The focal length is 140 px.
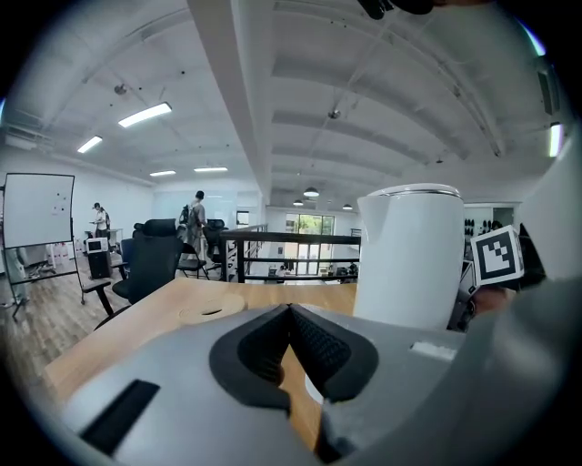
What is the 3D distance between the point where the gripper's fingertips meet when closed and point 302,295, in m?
0.64

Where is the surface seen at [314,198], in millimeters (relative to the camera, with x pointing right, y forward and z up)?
(1112, 6417, 1675)

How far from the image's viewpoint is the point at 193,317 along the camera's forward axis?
308mm

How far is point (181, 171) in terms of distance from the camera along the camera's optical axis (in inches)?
177.50

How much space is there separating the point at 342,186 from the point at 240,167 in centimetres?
472.1

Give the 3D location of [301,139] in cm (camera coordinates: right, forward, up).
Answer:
(31.4, 366.1, 284.7)

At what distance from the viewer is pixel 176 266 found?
0.92 meters

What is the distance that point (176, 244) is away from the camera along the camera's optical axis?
3.199 feet

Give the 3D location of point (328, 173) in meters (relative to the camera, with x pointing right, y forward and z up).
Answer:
(1.660, 5.633, 2.660)

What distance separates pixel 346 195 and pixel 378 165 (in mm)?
2173

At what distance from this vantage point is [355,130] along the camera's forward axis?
3052 millimetres

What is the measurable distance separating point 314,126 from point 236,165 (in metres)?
3.21

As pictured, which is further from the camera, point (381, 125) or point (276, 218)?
point (276, 218)

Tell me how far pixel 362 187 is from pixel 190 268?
7208 mm

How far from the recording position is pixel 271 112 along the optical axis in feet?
8.62

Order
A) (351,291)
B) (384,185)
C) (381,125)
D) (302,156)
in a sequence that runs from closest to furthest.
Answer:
(351,291), (381,125), (302,156), (384,185)

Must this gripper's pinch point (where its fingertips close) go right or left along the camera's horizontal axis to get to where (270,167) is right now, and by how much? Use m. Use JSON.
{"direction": "left", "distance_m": 0.872}

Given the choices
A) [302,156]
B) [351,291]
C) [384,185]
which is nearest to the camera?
[351,291]

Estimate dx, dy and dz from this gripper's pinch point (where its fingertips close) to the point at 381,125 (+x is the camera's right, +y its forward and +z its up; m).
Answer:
(2.296, 2.451, 2.824)

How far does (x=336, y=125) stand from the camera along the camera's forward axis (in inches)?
116.56

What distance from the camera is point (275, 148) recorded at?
4.19m

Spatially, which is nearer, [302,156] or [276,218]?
[302,156]

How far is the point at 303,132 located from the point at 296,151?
3.390 ft

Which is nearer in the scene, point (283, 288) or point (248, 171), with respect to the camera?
point (283, 288)

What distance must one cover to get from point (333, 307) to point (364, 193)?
7061mm

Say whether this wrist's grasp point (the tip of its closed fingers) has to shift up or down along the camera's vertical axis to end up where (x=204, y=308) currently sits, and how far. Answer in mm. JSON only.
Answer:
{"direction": "down", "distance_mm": 192}

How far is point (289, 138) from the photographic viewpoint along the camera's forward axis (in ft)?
11.94
